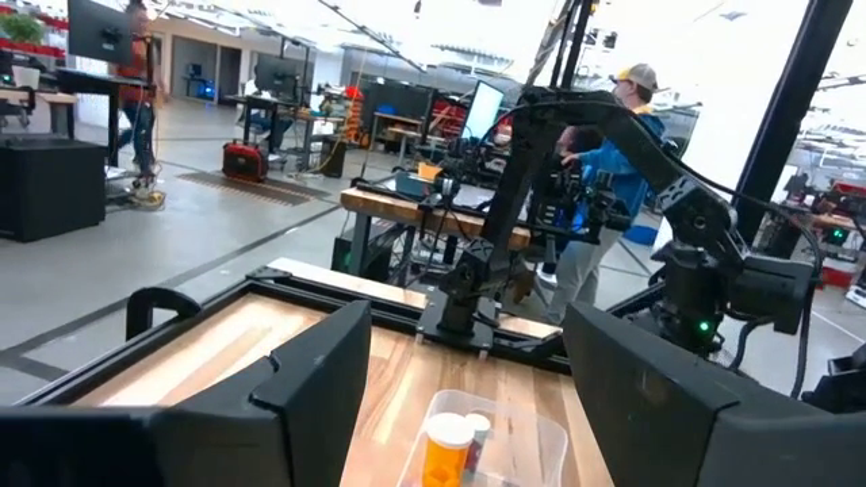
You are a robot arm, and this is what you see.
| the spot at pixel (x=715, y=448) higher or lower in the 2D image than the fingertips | lower |
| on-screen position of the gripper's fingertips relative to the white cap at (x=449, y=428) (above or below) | above |
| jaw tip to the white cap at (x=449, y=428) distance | 348 mm |
